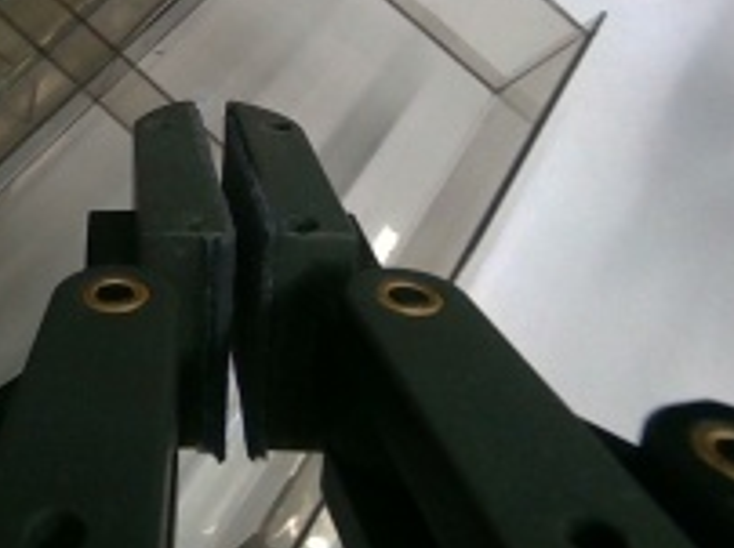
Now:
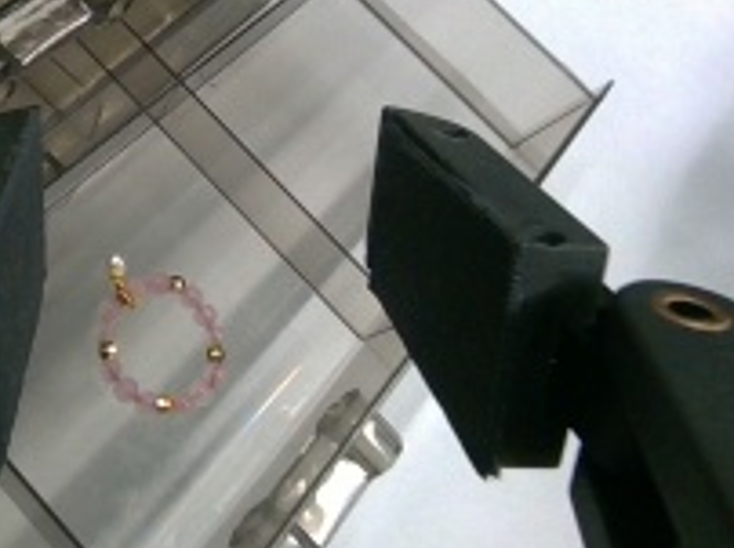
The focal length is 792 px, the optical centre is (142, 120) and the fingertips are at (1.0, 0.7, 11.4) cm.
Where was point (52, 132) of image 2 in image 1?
out of view
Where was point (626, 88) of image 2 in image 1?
[608, 15]
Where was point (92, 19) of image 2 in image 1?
out of view
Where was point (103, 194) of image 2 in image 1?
[44, 186]
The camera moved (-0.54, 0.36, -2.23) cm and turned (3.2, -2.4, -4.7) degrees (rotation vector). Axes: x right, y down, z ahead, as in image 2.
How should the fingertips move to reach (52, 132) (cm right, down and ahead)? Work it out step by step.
In image 1: out of view, so can't triangulate
Depth by eye ≈ 17.1 cm
Right of the camera = (x - centre x) · depth / focal length = (52 - 142) · 17.1 / 792 = -1.9 cm
Down from the camera = (y - centre y) · depth / focal length = (132 - 120) · 17.1 / 792 = 0.3 cm
From the fingertips = (right, down, depth) - fingertips = (-1.9, 0.3, 17.1) - (1.0, 0.7, 11.4) = (-2.9, -0.4, 5.7) cm
Between the fingers? no
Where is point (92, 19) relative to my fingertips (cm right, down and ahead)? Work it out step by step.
In image 1: out of view, so can't triangulate
Depth by eye ≈ 12.2 cm
Right of the camera = (x - centre x) · depth / focal length = (92 - 142) · 12.2 / 792 = -0.8 cm
Down from the camera = (y - centre y) · depth / focal length = (19 - 120) · 12.2 / 792 = -1.6 cm
From the fingertips = (right, down, depth) - fingertips = (-0.8, -1.6, 12.2) - (1.0, 0.7, 11.4) = (-1.8, -2.3, 0.8) cm
Between the fingers? no
